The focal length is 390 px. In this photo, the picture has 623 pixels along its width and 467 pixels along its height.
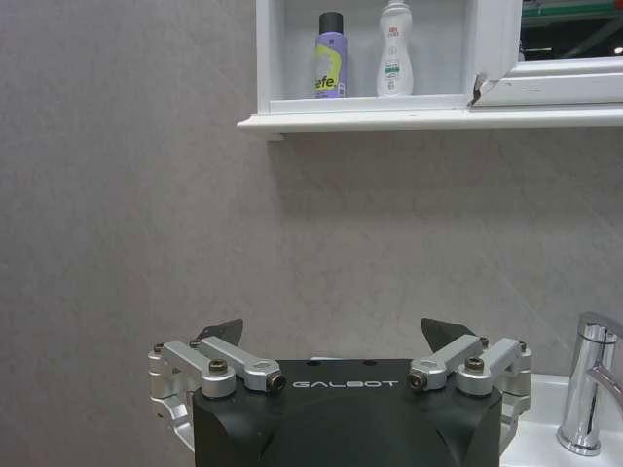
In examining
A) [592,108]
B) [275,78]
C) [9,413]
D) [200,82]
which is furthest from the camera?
[9,413]

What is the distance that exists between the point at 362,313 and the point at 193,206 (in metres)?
0.343

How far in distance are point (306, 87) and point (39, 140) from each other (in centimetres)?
50.8

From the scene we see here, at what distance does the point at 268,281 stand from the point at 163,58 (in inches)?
16.28

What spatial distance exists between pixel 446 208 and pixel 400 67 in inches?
8.57

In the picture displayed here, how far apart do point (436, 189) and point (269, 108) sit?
27.6 centimetres

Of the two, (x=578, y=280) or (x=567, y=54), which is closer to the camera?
(x=567, y=54)

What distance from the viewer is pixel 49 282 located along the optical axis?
73.8cm

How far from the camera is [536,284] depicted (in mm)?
574

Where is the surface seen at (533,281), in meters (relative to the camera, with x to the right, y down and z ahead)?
(0.335, 0.066, 0.574)

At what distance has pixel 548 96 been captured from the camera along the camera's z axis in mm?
436

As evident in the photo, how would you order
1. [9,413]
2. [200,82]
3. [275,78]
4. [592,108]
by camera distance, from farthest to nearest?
[9,413] > [200,82] > [275,78] > [592,108]

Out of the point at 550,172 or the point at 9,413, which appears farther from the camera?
the point at 9,413

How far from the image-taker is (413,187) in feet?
1.928

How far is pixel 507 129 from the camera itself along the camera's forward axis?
0.550 m

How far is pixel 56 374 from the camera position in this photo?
76.6 cm

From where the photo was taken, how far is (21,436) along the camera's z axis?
80.5cm

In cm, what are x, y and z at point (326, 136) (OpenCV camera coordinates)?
(2.0, -16.0, 59.9)

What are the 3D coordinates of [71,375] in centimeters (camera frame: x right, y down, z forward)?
(-48.9, 27.6, 76.0)

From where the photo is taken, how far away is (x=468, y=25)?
0.510m

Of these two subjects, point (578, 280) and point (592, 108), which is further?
point (578, 280)

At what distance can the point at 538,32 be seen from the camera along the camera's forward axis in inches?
18.54

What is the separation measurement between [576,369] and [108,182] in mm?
794
